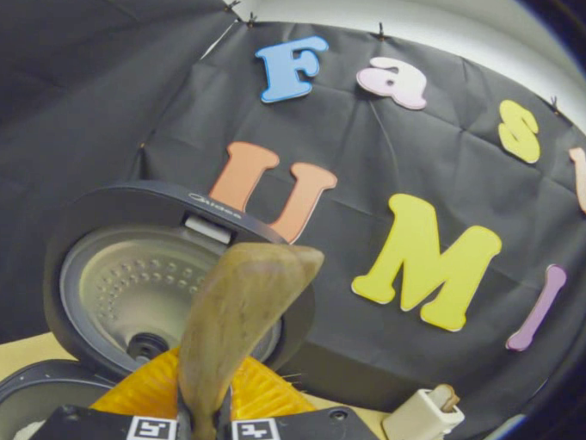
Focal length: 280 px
The surface at <247, 123> nearer to the lens than the wooden spoon seen at <239, 311>? Answer yes or no. no
Checking: how far is the surface at <301, 176> from my camera right now in centimetres? Roughly is fine. Just the number. 78
Tell me the distance between the camera and the surface at <30, 66>. Answer in centimetres. Roughly is fine. Just the number. 43
Is the surface at <397, 120> more than 40cm from where the picture was taken? Answer yes or no. yes
